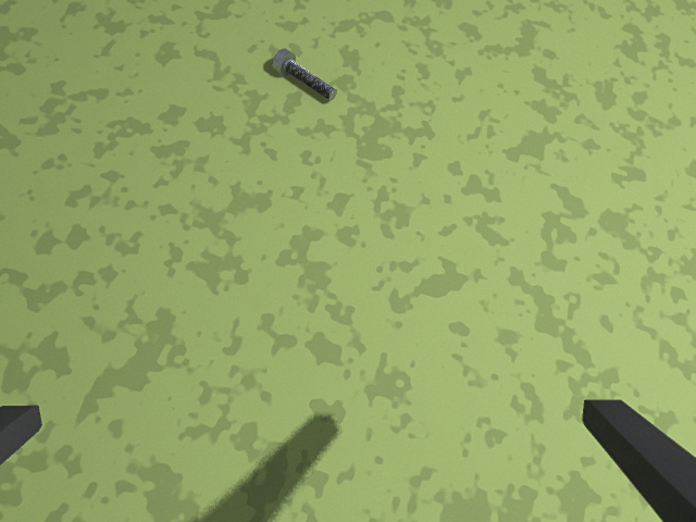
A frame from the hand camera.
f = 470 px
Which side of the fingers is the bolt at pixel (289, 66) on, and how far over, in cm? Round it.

2 centimetres to the left

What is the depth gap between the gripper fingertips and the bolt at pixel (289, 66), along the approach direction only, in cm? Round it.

15 centimetres

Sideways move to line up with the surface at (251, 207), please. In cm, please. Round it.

3 centimetres to the left

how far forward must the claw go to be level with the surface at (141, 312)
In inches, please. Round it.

3 inches

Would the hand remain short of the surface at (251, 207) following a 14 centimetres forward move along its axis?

no

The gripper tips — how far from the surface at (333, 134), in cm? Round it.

15 centimetres

